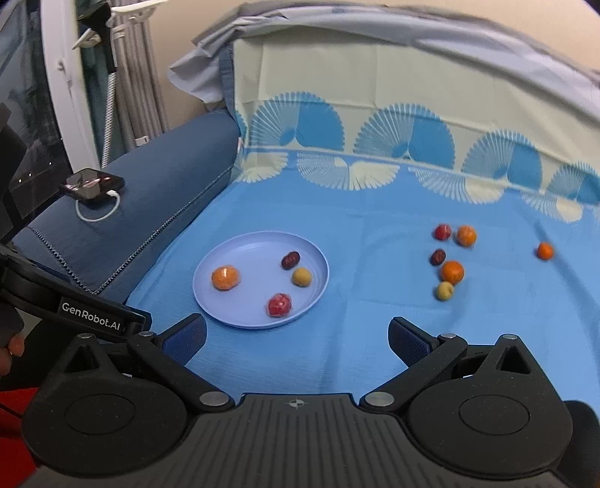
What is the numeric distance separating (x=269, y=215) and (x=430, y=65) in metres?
0.556

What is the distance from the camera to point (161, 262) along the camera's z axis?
43.7cm

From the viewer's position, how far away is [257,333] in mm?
340

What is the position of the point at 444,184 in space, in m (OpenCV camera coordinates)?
(0.357, -0.166, 0.610)

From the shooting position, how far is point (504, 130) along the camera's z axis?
21.35 inches

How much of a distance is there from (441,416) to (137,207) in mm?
487

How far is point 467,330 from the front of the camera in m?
0.308

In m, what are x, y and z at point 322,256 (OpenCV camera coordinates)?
(0.035, 0.007, 0.415)

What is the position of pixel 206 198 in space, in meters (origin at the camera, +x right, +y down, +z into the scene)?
(-0.211, -0.123, 0.611)

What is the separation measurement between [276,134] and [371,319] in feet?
1.870

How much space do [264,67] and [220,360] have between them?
715mm

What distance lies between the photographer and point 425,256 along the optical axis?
1.419 feet

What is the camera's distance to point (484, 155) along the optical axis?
59.7 centimetres

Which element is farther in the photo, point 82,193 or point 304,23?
point 304,23

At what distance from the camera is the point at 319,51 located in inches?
23.27

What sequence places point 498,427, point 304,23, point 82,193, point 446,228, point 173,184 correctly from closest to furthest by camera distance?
point 498,427 < point 82,193 < point 446,228 < point 173,184 < point 304,23

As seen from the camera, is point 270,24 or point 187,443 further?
point 270,24

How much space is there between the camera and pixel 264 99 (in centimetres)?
67.6

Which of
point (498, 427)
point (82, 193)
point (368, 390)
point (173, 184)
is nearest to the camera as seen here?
point (498, 427)

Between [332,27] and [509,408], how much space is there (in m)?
0.776

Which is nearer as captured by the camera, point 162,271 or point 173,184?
point 162,271

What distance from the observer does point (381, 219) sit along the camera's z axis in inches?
20.59

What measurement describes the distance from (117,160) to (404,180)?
652 millimetres
